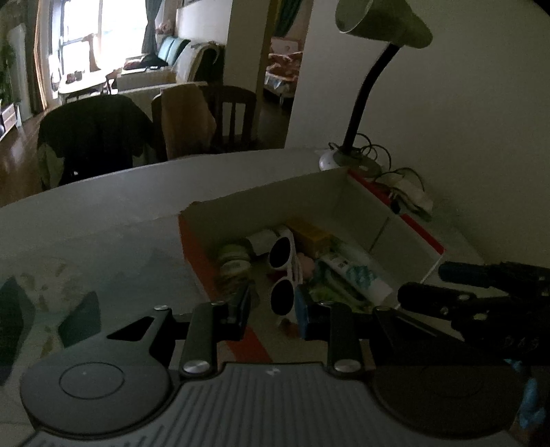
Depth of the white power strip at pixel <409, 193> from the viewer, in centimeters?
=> 55.1 centimeters
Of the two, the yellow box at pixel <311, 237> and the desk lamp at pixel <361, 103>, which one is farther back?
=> The desk lamp
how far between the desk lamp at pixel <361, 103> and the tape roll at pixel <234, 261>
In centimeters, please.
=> 44.5 centimeters
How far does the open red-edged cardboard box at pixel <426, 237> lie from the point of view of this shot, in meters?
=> 0.302 meters
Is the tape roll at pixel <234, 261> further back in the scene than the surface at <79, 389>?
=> Yep
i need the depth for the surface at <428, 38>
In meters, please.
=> 0.287 meters
